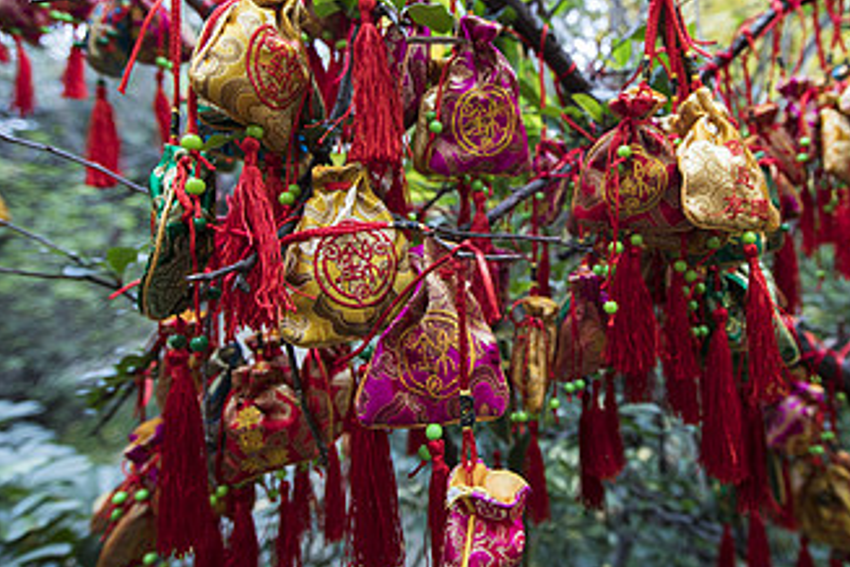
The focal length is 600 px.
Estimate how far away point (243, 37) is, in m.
0.321
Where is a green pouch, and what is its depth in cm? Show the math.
Pixel: (175, 237)
Opposite edges: (165, 318), (183, 152)
Size in the image = √((183 - 165)² + (318 - 152)²) = 167 px
True size ≈ 9.3 cm
Depth = focal length × true size / size in the image = 600 × 9.3 / 167 = 33.4 cm
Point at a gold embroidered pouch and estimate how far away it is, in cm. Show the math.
Pixel: (341, 261)
Opposite edges: (328, 344), (357, 165)
Size in the image = √((357 - 328)² + (344 - 165)²) = 181 px
True size ≈ 10.0 cm
Depth = focal length × true size / size in the image = 600 × 10.0 / 181 = 33.1 cm
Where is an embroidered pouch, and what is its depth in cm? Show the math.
Pixel: (432, 360)
Opposite edges: (406, 427), (471, 269)
Size in the image = √((471 - 406)² + (427 - 269)²) = 171 px
True size ≈ 10.0 cm
Depth = focal length × true size / size in the image = 600 × 10.0 / 171 = 35.1 cm
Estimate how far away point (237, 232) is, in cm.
33.0
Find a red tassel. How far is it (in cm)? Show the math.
Pixel: (183, 466)
Opposite edges: (180, 555), (183, 352)
Size in the image = √((183 - 180)² + (555 - 352)²) = 203 px
True size ≈ 12.5 cm
Depth = focal length × true size / size in the image = 600 × 12.5 / 203 = 36.9 cm
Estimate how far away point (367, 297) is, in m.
0.327
